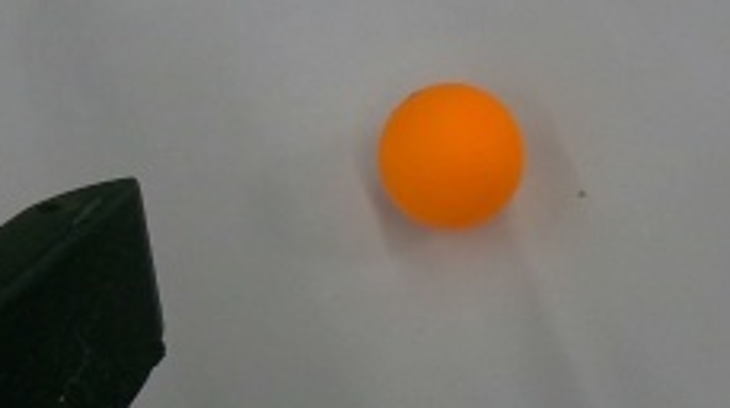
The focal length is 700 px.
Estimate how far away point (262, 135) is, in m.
0.215
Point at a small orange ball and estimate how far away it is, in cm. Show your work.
Position in the image: (451, 154)
Opposite edges: (377, 157), (524, 157)
Size in the image = 524 − 377 = 147 px
Physical size ≈ 3.9 cm
Distance = focal length × physical size ÷ size in the image = 700 × 3.9 ÷ 147 = 18.6 cm
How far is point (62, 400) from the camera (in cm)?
6.8
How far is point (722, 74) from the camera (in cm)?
22.1
